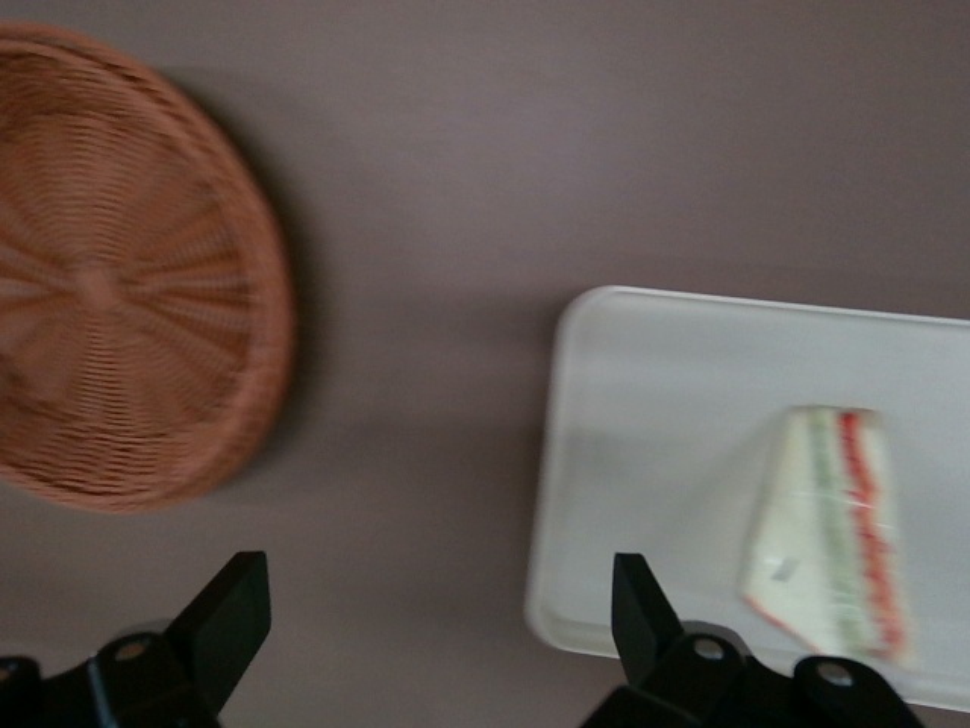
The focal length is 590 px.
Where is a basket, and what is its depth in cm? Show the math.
Position in the image: (123, 290)
Endpoints: (148, 69), (148, 508)
Apparent size = 508 - 69 = 439 px
Actual size ≈ 26.3 cm
Depth = focal length × actual size / apparent size = 590 × 26.3 / 439 = 35.3 cm
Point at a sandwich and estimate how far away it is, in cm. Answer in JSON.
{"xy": [832, 524], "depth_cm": 33.9}
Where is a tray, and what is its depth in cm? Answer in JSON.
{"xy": [652, 395], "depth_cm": 38.0}
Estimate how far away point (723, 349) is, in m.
0.367
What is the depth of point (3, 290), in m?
0.401
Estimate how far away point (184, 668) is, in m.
0.109
